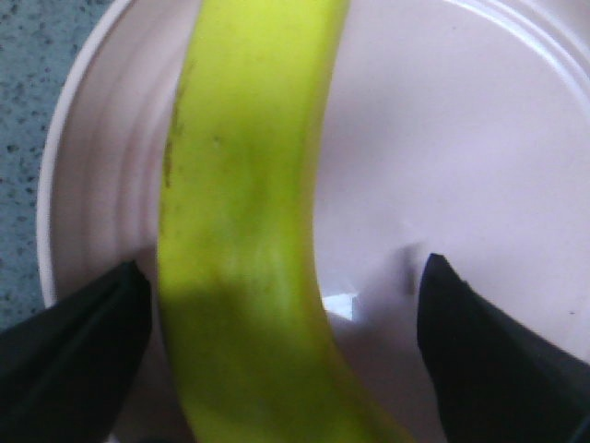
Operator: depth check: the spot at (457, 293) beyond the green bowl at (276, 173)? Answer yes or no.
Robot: Green bowl not visible
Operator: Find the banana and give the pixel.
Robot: (249, 231)
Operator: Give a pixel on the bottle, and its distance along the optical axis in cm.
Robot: Not in this picture
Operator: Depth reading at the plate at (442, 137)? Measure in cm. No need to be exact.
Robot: 15
